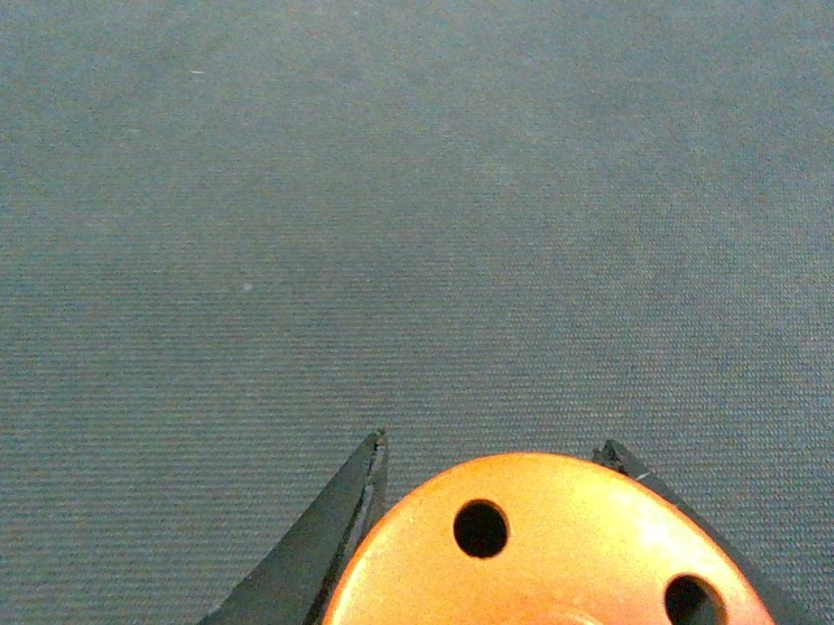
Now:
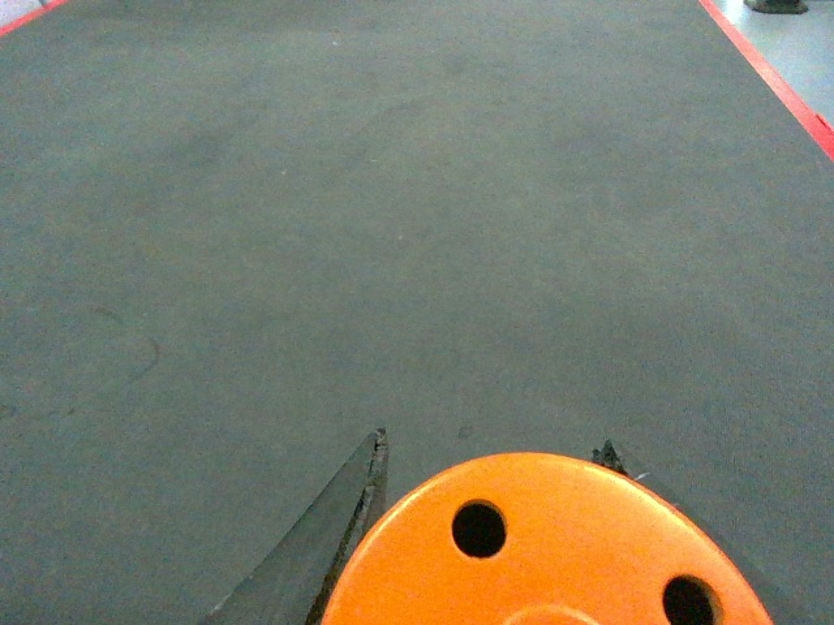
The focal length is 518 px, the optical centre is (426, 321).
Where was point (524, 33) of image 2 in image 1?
out of view
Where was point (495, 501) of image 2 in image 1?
moved
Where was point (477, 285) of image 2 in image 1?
[430, 386]
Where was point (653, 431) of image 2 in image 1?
out of view
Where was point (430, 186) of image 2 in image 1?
[317, 105]
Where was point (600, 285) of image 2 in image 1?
[708, 362]
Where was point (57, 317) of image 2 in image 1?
out of view
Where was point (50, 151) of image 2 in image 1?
out of view
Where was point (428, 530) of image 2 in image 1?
moved
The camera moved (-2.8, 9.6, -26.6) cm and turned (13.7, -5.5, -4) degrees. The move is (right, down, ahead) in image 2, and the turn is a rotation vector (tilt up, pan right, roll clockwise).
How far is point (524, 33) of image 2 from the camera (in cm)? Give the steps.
In image 1: out of view, so can't triangulate
Depth ≈ 87.0 cm
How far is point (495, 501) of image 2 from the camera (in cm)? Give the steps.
In image 1: it moved, so can't triangulate
Depth ≈ 6.7 cm
